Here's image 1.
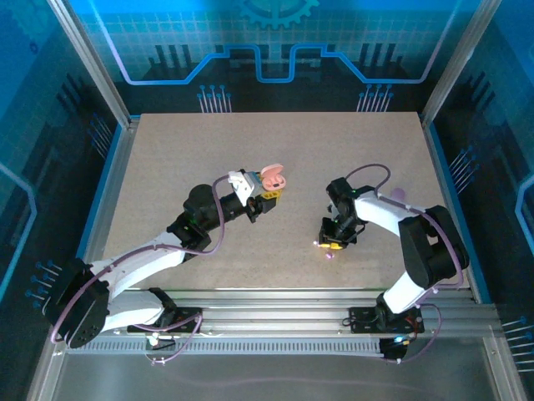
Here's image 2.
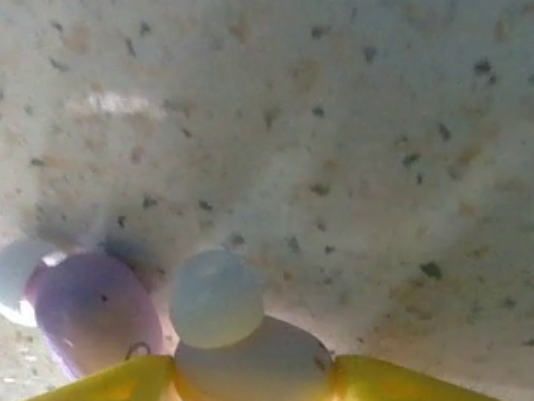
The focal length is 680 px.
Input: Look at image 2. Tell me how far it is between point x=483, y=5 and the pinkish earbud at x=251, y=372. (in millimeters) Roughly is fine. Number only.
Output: 52
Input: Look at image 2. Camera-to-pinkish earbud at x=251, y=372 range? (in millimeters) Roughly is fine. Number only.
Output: 87
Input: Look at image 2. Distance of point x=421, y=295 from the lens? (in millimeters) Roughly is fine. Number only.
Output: 90
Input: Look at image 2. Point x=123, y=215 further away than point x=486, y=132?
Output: Yes.
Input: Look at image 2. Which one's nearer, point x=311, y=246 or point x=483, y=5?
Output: point x=483, y=5
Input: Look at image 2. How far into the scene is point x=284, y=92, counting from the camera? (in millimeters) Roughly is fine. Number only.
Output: 76
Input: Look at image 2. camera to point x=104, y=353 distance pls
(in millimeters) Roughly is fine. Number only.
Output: 92
